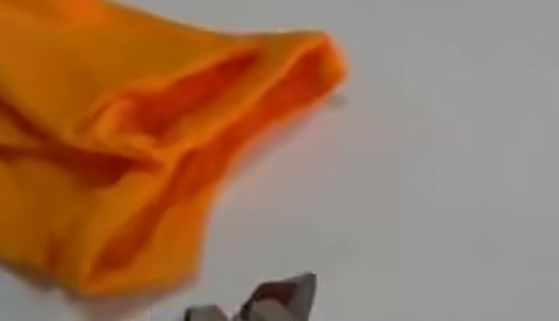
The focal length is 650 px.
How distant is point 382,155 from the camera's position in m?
0.333

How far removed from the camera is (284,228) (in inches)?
11.63

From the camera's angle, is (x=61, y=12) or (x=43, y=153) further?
(x=61, y=12)

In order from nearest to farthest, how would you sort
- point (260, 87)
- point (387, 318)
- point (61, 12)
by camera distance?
point (387, 318), point (260, 87), point (61, 12)

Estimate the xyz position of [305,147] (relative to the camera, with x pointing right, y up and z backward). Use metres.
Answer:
(0.014, 0.007, -0.333)

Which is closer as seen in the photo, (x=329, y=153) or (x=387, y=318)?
(x=387, y=318)

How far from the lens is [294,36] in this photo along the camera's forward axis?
357 millimetres

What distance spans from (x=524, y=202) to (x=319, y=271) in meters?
0.115

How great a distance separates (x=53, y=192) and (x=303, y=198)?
0.351 ft

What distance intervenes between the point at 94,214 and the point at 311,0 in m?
0.218

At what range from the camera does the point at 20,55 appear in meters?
0.350

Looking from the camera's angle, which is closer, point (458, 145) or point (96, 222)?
point (96, 222)

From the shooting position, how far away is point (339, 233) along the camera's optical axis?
0.294m

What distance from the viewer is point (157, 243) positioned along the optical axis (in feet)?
0.933

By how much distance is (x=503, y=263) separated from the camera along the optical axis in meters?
0.287

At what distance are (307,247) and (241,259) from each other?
0.094 feet

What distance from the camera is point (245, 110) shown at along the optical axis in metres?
0.338

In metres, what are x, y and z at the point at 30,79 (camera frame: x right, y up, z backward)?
(-0.117, 0.039, -0.338)

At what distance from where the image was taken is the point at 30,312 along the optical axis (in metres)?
0.263

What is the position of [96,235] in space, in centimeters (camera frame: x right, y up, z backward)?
(-7.1, -3.0, -28.1)

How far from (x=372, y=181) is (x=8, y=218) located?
0.157 metres

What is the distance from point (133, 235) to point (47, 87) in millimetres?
94

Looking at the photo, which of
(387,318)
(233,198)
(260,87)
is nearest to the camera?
(387,318)
